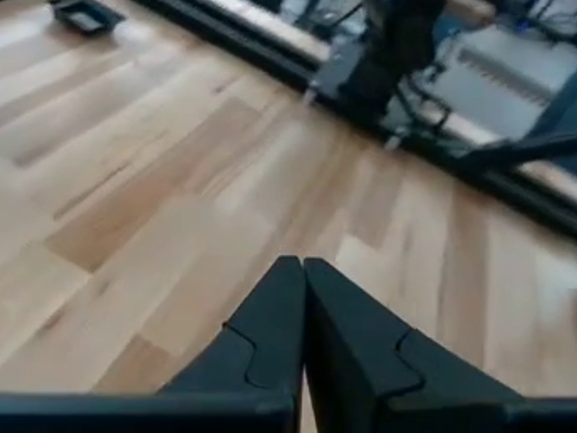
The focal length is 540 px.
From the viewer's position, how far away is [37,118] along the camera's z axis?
415 millimetres

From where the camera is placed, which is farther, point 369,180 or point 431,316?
point 369,180

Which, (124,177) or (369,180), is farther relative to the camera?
(369,180)

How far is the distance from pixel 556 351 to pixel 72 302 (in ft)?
1.25

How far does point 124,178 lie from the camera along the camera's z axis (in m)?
0.41

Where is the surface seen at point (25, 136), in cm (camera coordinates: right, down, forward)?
(-19.7, -6.0, 39.4)

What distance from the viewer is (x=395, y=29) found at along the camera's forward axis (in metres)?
0.55

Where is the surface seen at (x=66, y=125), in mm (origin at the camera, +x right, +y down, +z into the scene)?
(-178, -73, 423)

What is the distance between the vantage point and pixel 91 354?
0.957ft

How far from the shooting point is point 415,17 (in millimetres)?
544

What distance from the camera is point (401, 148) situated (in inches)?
24.79

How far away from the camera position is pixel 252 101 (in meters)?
0.57

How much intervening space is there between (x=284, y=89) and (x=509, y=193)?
0.28 m

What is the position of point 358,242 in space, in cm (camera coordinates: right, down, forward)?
(5.8, 2.1, 46.4)

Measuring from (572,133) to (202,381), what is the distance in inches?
23.88

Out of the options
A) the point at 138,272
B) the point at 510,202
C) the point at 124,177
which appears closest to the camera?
the point at 138,272

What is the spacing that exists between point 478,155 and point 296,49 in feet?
0.85

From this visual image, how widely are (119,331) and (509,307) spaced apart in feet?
1.09

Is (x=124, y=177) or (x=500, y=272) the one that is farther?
(x=500, y=272)

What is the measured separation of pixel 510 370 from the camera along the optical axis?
423 mm

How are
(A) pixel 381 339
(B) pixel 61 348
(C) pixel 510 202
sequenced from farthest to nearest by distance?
1. (C) pixel 510 202
2. (B) pixel 61 348
3. (A) pixel 381 339

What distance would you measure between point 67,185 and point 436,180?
1.296 ft

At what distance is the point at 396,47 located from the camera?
22.39 inches
